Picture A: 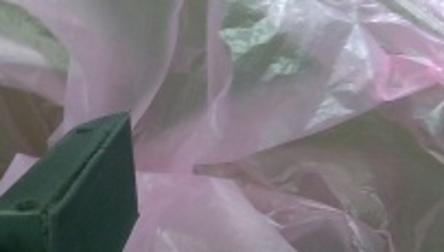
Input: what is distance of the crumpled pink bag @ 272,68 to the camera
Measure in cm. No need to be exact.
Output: 13 cm
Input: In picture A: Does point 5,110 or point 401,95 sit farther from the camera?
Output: point 5,110
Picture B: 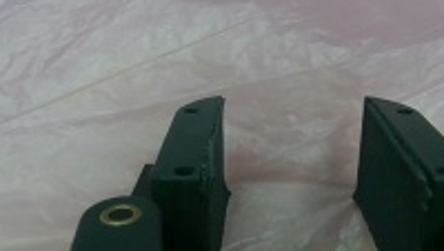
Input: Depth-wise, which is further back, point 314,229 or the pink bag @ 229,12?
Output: the pink bag @ 229,12
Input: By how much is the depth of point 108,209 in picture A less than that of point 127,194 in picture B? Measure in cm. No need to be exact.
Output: 3 cm
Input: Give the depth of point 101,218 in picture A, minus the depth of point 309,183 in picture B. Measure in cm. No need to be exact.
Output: -2 cm
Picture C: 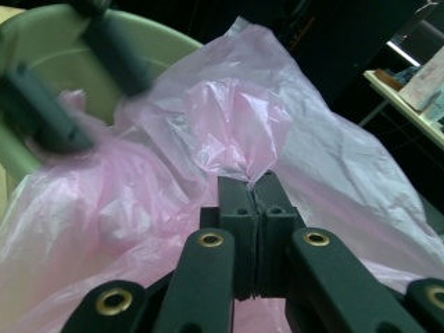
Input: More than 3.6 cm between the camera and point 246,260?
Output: yep
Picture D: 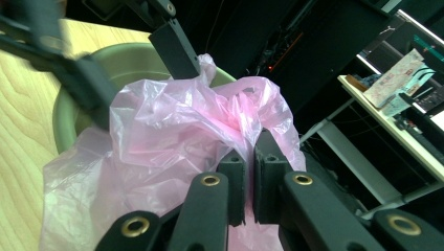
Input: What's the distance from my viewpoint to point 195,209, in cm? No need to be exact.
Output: 5 cm
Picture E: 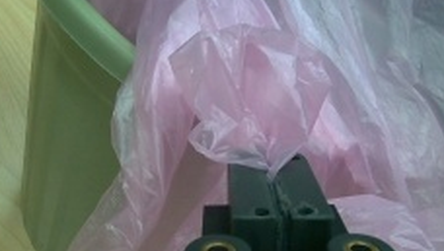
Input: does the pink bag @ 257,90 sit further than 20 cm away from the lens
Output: nope
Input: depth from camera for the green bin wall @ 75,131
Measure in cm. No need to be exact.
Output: 19 cm
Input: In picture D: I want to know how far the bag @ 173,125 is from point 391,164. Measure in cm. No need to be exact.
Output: 208 cm
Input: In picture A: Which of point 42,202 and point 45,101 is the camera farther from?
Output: point 45,101
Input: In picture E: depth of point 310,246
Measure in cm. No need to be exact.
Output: 8 cm
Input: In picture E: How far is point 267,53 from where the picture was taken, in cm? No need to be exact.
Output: 13 cm
